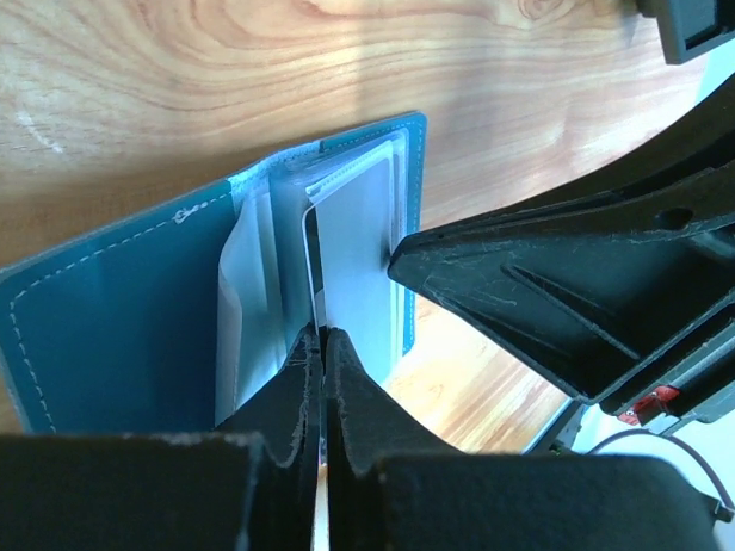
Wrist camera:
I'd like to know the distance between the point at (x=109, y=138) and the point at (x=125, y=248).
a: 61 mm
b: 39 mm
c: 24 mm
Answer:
c
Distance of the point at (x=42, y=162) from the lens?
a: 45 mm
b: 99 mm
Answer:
b
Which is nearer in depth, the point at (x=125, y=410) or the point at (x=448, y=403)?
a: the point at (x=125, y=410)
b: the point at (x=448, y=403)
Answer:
a
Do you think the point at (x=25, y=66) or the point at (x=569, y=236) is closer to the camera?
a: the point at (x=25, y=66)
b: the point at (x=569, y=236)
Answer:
a
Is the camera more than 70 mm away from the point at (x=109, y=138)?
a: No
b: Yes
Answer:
b
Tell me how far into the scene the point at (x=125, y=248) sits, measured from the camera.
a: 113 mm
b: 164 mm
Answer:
a
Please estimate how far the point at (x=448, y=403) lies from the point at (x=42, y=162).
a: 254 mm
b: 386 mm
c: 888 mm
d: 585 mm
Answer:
a
